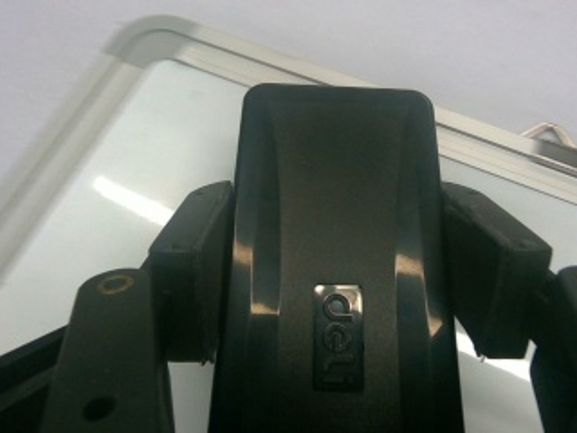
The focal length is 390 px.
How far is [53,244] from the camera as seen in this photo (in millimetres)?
121

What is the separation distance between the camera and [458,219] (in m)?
0.080

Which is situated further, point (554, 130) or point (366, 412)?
point (554, 130)

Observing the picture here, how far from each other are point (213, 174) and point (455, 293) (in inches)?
3.20

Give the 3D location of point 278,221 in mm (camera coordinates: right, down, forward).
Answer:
(-2, 1, 82)

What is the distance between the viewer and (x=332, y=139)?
0.088m

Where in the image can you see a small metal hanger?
[558, 143]

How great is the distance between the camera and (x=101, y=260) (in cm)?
11.9

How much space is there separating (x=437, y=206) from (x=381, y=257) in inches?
0.70

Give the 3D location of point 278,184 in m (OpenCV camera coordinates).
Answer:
(-0.002, -0.007, 0.085)

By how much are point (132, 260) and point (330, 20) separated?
0.407 feet

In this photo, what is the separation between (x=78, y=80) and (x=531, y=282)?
0.538 feet

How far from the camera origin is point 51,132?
13.2 cm

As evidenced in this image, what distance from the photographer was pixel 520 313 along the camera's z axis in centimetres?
6.9

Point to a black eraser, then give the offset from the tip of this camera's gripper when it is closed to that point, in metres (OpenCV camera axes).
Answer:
(338, 181), offset (-0.003, -0.014, -0.027)

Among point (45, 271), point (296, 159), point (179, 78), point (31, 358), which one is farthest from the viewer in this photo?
point (179, 78)

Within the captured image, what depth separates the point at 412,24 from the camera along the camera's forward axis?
0.164 meters

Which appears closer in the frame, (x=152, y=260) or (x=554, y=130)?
(x=152, y=260)

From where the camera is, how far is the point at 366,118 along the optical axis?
90 millimetres
